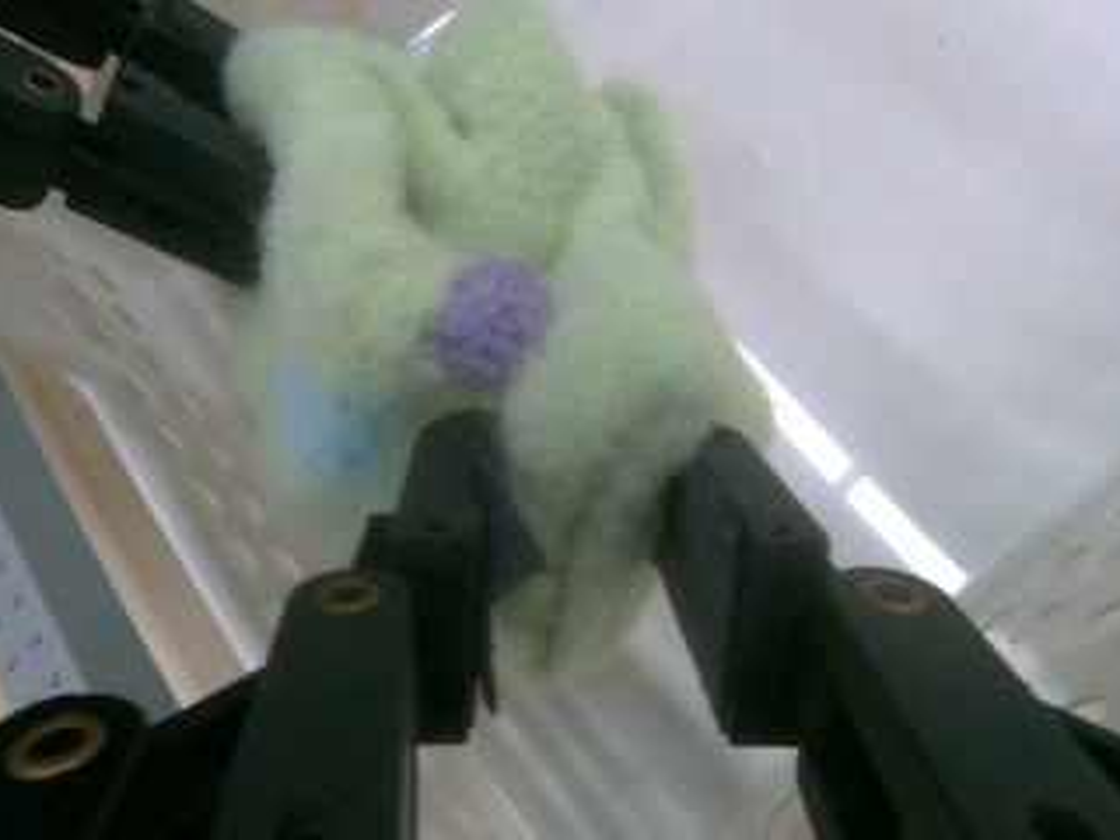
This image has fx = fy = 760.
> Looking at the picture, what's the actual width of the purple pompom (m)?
0.012 m
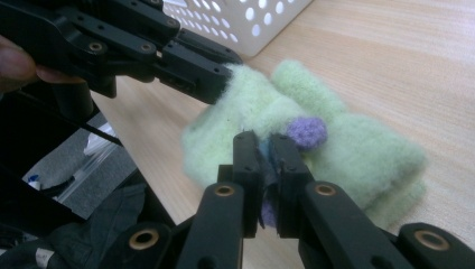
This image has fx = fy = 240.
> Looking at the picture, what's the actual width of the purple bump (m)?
0.016 m
